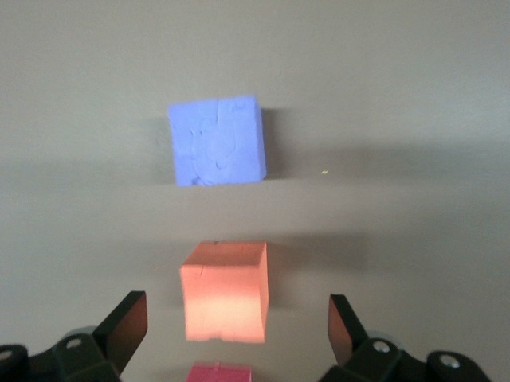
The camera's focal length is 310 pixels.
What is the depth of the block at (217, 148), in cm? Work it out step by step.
Physical size: about 5.8 cm
Opposite edges: (213, 100), (221, 183)
Size in pixels = sqrt((221 - 213)^2 + (183 - 100)^2) = 83 px
Distance from the camera = focal length * physical size / size in pixels = 310 * 5.8 / 83 = 21.7 cm
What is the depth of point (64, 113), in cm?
28.4
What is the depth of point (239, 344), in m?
0.30
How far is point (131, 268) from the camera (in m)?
0.30
